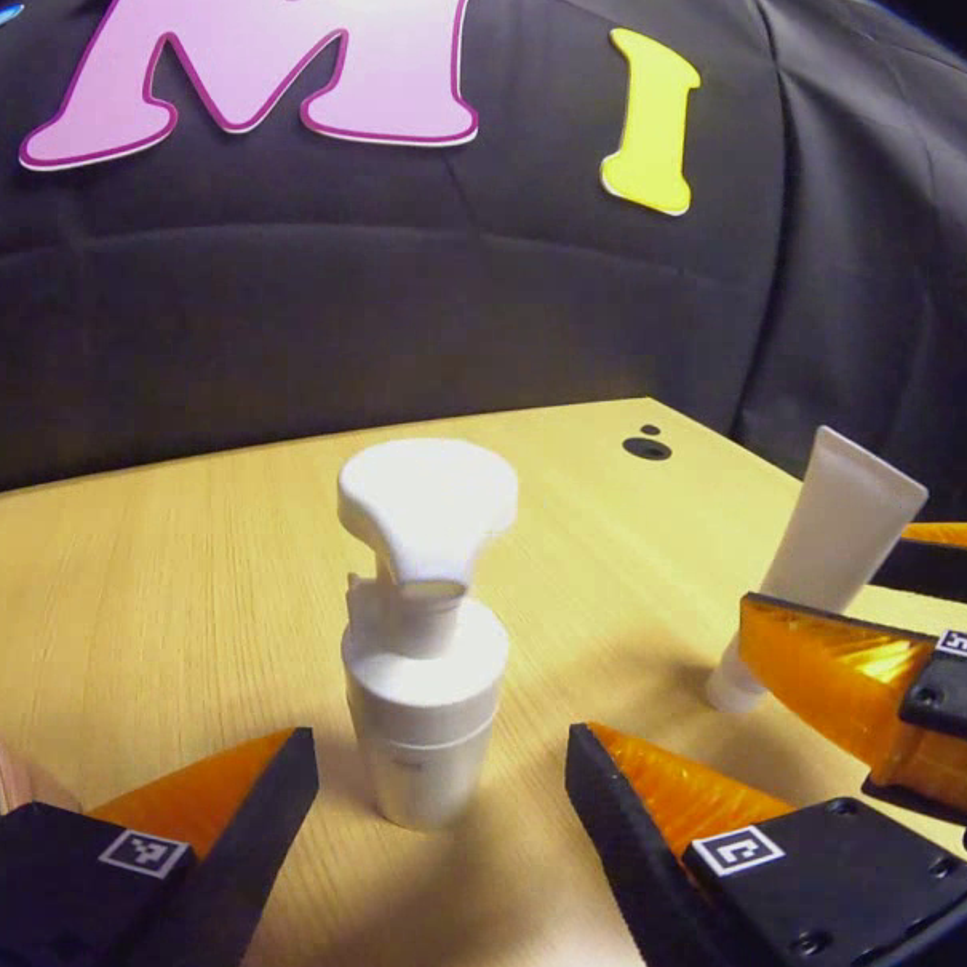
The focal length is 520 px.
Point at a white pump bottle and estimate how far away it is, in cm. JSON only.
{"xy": [430, 489], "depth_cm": 9.8}
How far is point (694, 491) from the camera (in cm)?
46.3
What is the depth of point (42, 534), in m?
0.328
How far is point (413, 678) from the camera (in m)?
0.112
